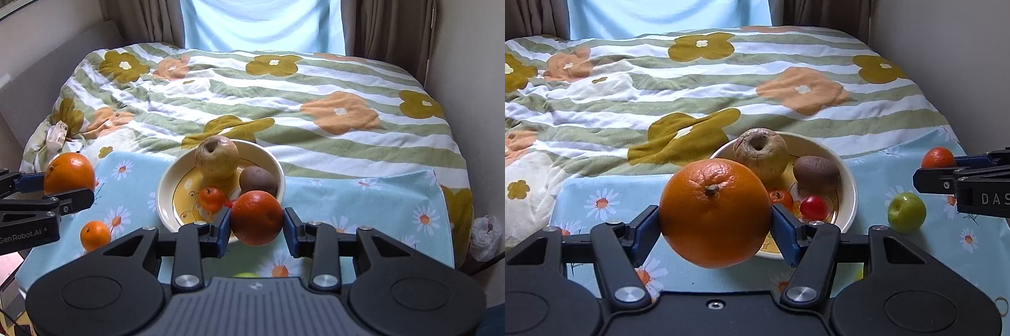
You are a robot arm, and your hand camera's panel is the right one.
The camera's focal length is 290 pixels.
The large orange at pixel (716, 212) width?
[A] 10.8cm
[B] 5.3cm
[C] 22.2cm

B

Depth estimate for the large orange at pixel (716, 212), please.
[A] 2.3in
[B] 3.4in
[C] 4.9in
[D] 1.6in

C

